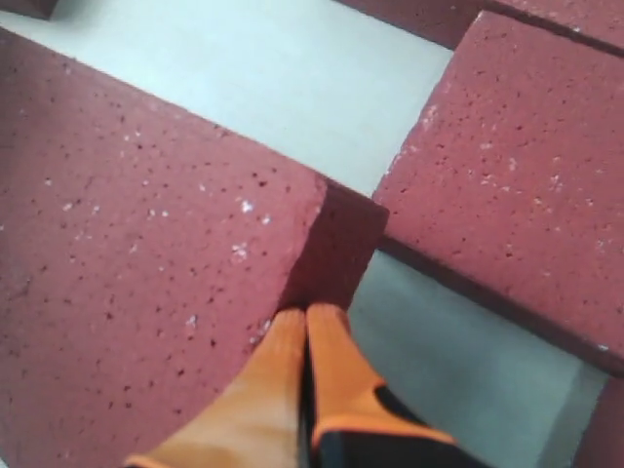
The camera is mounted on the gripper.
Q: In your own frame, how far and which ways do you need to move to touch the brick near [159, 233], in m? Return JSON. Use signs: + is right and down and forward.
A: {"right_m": -0.038, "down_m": -0.024, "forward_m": 0.014}
